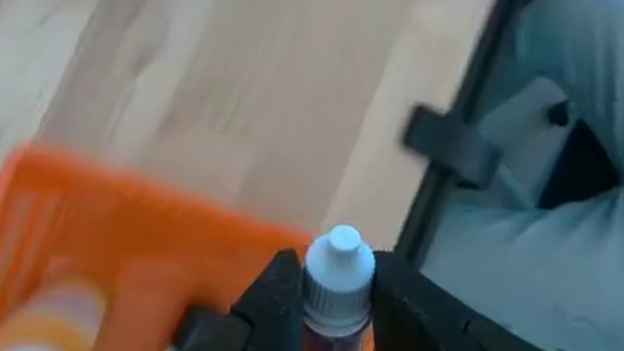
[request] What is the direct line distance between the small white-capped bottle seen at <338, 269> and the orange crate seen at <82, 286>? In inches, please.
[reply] 5.9 inches
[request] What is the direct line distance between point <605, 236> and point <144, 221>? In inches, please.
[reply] 23.4 inches
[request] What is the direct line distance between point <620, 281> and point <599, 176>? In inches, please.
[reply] 7.0 inches
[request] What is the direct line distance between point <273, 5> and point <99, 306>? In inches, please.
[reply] 6.3 inches
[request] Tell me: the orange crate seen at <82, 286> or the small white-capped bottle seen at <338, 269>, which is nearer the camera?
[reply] the small white-capped bottle
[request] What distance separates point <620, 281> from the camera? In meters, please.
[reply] 0.592 meters
